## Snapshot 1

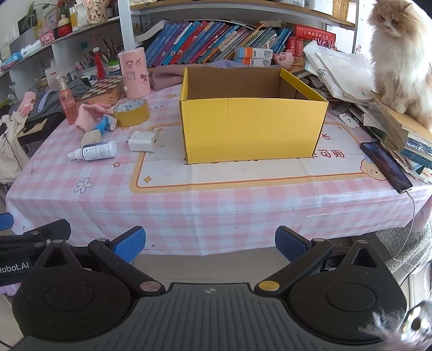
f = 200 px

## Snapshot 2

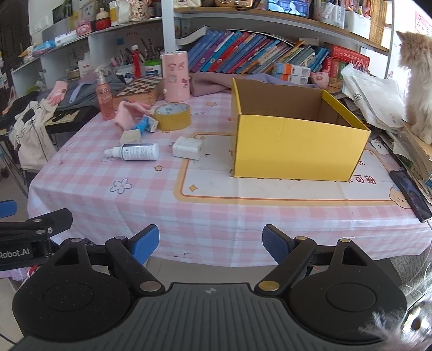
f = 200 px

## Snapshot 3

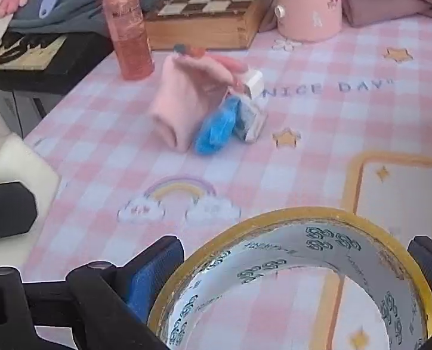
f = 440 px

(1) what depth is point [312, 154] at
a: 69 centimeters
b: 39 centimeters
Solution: b
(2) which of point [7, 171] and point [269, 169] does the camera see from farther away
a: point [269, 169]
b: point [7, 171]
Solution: a
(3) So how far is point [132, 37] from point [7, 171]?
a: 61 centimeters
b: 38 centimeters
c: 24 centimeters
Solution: b
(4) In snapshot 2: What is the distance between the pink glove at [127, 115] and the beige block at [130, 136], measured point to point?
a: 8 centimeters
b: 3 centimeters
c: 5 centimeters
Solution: a
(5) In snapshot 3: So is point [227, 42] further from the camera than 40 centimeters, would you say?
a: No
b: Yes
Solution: b
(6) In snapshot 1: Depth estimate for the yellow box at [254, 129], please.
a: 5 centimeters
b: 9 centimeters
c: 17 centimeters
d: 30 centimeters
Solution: d
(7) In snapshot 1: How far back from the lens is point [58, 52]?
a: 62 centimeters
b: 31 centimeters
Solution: a
